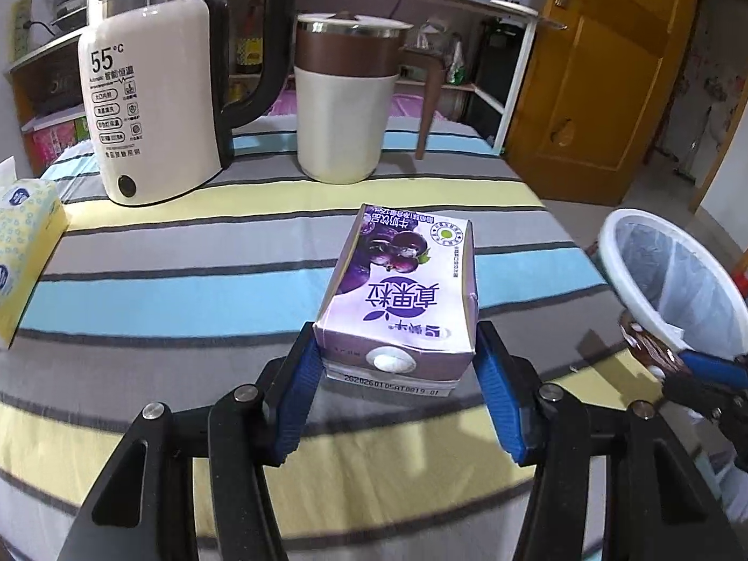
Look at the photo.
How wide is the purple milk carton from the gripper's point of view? Side to side, the width of the purple milk carton is about 2.1 in.
